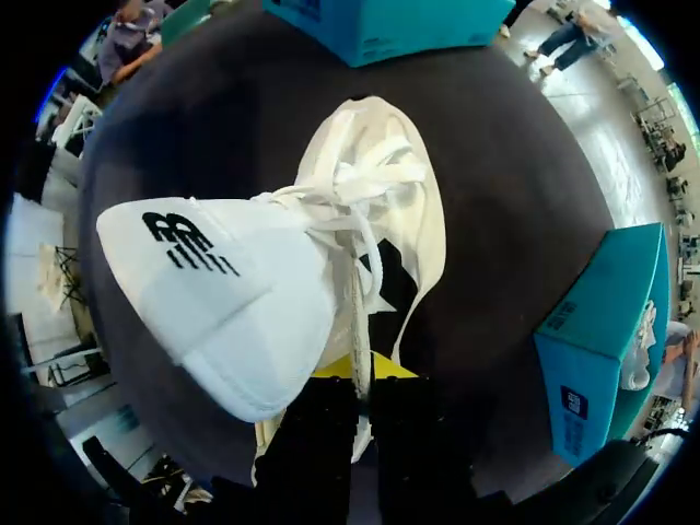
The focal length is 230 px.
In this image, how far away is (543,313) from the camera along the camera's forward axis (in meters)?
0.231

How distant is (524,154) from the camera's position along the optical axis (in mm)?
230

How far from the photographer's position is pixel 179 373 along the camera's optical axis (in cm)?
20.6

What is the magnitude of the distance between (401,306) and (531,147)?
29.2 centimetres

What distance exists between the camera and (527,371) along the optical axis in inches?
9.05

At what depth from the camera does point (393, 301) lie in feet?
0.722

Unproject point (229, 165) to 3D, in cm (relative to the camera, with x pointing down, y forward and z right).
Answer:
(-11.8, 21.0, -15.5)

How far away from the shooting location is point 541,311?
23.1 cm

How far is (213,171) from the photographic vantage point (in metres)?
0.209

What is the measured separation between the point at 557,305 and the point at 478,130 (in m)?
0.253

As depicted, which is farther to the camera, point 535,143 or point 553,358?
point 535,143

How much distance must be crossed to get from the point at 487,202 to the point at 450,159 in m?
0.064

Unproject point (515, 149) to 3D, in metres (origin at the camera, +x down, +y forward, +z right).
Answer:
(-0.160, 0.229, 0.202)

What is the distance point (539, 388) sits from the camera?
232 mm

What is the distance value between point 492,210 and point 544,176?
0.125 metres

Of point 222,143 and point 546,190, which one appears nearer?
point 222,143
